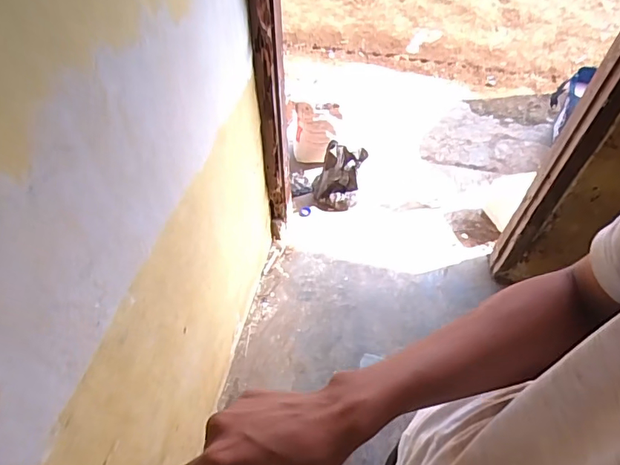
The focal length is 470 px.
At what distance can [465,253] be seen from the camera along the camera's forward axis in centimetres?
175.1

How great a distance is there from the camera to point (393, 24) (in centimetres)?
269.0

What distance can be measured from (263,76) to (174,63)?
1.434ft

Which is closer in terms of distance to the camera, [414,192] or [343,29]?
[414,192]

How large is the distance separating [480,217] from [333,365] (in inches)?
34.58

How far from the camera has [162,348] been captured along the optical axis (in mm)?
924

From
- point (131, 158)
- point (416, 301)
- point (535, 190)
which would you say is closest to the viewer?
point (131, 158)

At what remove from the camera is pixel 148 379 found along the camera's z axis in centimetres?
89.0

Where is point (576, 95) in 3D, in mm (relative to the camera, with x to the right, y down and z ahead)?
(1133, -583, 1986)

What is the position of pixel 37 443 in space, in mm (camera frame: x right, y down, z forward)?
(-338, 262, 586)

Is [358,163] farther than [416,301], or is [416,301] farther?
[358,163]

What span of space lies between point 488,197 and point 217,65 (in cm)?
142.5

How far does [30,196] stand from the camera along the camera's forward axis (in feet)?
1.643

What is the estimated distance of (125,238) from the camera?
28.64 inches

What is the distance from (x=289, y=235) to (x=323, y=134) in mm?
434

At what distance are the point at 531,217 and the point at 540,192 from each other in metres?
0.108

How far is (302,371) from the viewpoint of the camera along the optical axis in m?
1.474

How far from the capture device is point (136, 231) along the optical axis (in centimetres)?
75.6

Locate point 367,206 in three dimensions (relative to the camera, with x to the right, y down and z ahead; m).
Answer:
(0.229, -0.102, 1.858)

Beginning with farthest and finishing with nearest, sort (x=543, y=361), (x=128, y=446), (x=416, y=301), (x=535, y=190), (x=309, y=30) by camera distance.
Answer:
(x=309, y=30) > (x=416, y=301) > (x=535, y=190) > (x=128, y=446) > (x=543, y=361)

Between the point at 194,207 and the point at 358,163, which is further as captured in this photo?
the point at 358,163

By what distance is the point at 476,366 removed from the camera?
364mm

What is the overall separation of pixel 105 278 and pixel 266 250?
98.2 centimetres
